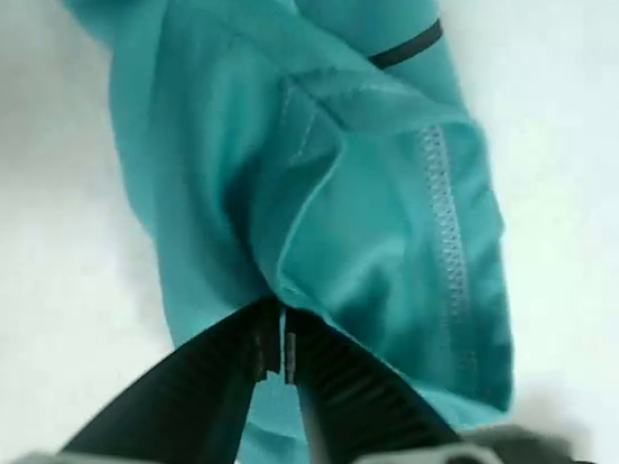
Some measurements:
[INFO] the point at <27, 133> depth from viewpoint: 5.6 inches
[INFO] sensor-to-point at <499, 177> distance: 6.4 inches
[INFO] the point at <219, 44> distance to camera: 5.0 inches
[INFO] range to the point at <528, 226>: 6.7 inches
[INFO] the point at <6, 386> depth estimate: 6.6 inches
[INFO] estimated depth of the point at <107, 179>: 5.9 inches
[INFO] the point at <493, 332> z distance from camera: 6.5 inches
